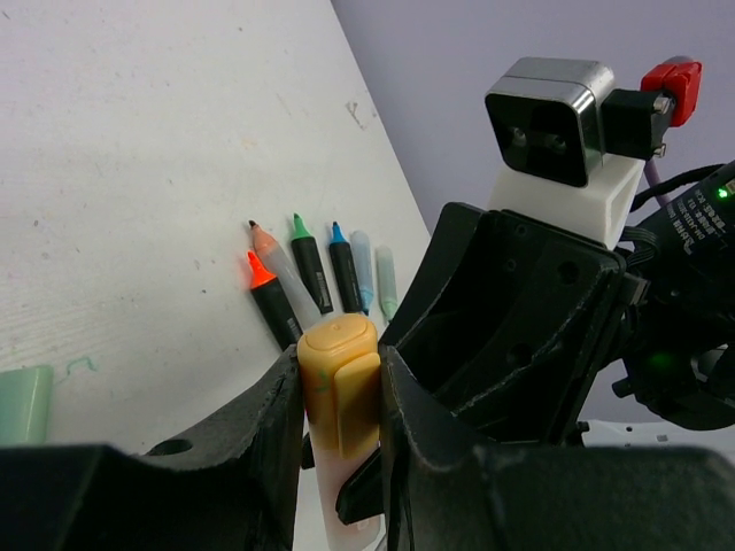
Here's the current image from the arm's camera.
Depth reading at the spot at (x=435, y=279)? ~0.187 metres
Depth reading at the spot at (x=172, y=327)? ~0.287 metres
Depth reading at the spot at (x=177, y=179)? ~0.332 metres
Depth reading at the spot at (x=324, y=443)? ~0.137 metres
